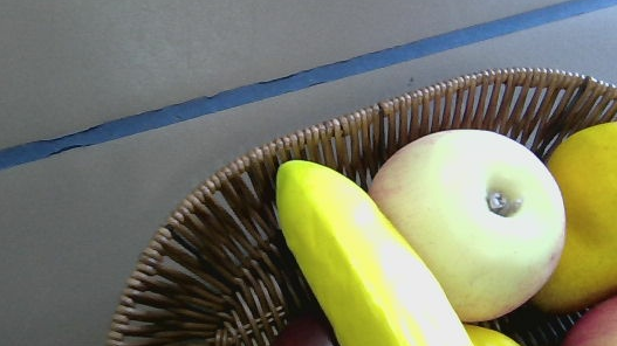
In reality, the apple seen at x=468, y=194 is 6.3 centimetres wide.
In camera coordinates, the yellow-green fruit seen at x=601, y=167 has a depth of 22.6 centimetres.
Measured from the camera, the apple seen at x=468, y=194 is 20.6 centimetres away.
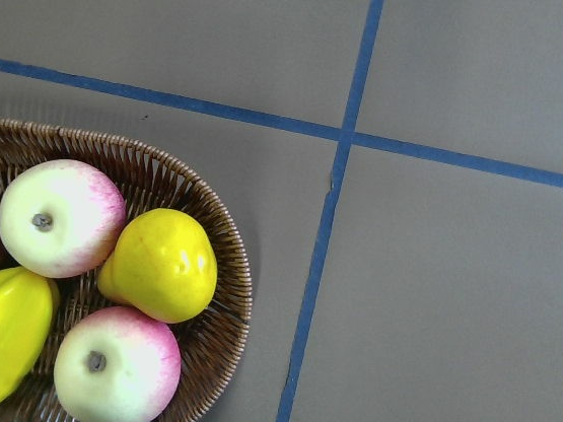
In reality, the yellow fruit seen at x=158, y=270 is 7.1 centimetres wide.
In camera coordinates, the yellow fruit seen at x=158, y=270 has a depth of 29.1 centimetres.
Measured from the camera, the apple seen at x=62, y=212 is 29.9 centimetres away.
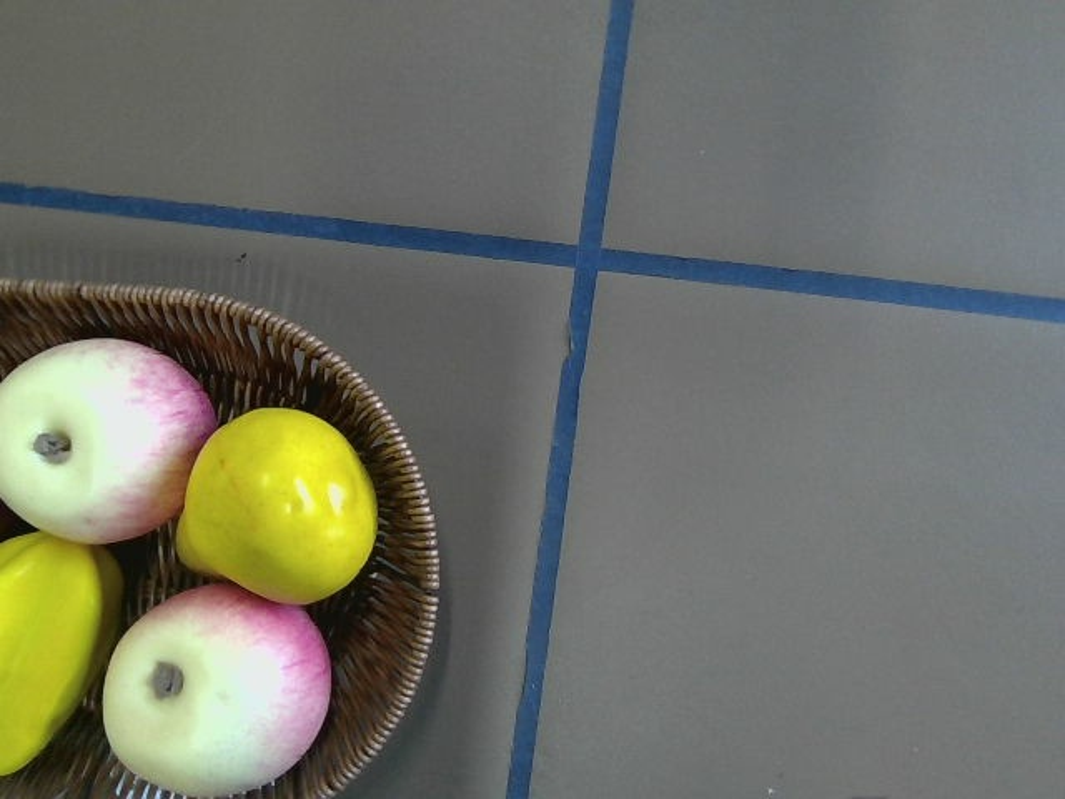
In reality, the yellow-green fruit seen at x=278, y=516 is 7.1 centimetres wide.
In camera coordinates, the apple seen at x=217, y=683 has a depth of 28.0 centimetres.
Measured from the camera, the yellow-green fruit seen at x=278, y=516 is 27.5 centimetres away.
